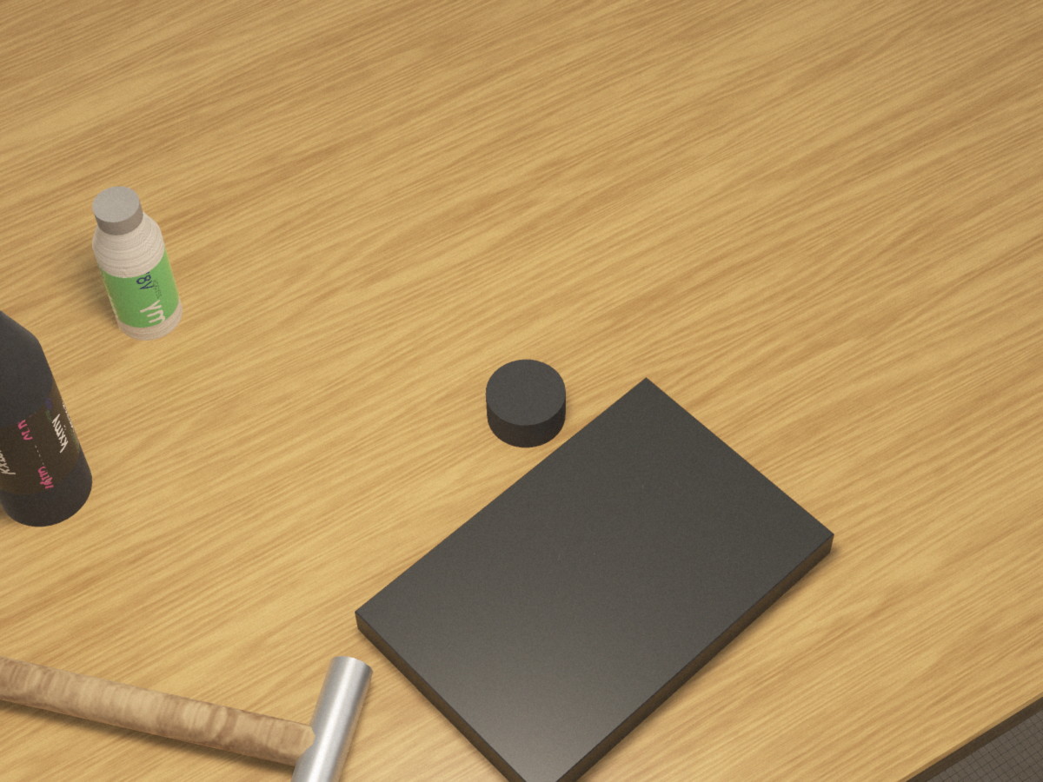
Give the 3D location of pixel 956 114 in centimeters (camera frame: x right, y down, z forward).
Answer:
(32.1, -20.4, 137.6)

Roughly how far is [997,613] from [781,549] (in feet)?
0.452

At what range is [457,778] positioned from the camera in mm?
1088

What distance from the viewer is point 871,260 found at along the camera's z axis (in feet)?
4.265

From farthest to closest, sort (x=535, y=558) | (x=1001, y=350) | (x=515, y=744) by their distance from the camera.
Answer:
1. (x=1001, y=350)
2. (x=535, y=558)
3. (x=515, y=744)

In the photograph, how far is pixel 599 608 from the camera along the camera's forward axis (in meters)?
1.122

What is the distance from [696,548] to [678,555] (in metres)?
0.012

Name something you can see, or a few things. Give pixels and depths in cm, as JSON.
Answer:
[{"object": "cap", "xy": [526, 403], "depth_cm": 120.4}]

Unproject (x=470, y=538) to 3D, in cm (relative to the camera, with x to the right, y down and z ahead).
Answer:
(-3.1, 9.1, 115.1)

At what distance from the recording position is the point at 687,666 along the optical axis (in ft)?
3.611

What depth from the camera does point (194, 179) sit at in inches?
53.29

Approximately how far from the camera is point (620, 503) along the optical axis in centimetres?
116.3

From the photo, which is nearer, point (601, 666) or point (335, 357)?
point (601, 666)

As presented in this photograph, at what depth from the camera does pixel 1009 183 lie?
1.337m

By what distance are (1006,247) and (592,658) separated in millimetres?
442

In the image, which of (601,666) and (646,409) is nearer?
(601,666)

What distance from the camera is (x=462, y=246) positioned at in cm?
131.4

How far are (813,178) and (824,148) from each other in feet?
0.101
